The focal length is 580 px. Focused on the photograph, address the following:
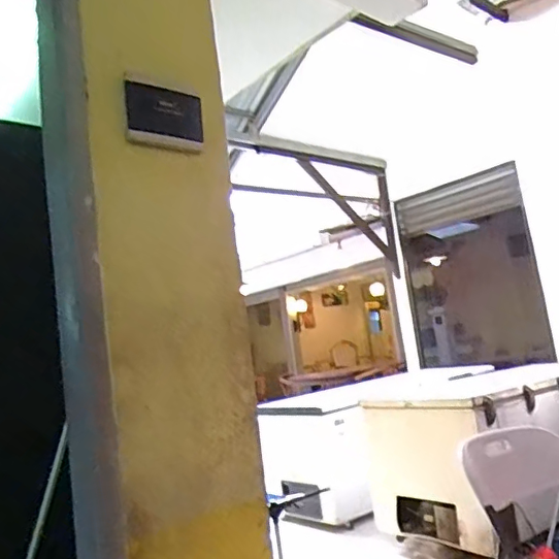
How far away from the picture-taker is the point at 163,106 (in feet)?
5.126

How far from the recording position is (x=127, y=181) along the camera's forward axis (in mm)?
1446

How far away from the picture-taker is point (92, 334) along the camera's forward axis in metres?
1.345

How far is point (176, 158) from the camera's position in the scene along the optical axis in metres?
1.558

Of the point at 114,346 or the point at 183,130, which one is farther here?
the point at 183,130

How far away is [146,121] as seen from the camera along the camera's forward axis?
60.65 inches

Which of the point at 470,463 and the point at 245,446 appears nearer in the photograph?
the point at 245,446

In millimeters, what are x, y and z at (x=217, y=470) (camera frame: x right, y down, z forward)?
(-159, 489, 1492)

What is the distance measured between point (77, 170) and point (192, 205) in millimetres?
303

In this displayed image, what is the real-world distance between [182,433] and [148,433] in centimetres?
9.1

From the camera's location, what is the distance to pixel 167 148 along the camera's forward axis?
1.548m

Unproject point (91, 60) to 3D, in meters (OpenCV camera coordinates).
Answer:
(-0.447, -0.520, 1.385)

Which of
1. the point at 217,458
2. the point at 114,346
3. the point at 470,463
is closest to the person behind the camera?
the point at 114,346

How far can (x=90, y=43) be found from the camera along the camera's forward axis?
137.0 centimetres

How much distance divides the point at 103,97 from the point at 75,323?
0.554 metres

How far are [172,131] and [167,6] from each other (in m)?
0.314

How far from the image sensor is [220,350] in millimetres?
1532

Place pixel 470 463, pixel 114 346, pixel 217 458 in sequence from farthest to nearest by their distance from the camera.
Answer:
1. pixel 470 463
2. pixel 217 458
3. pixel 114 346

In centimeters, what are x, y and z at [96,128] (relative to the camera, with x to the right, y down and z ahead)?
(-44.1, -36.4, 140.7)

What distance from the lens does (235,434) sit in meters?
1.515

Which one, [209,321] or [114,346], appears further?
[209,321]

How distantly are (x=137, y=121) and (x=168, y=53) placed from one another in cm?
20.7

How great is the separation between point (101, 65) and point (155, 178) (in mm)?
295
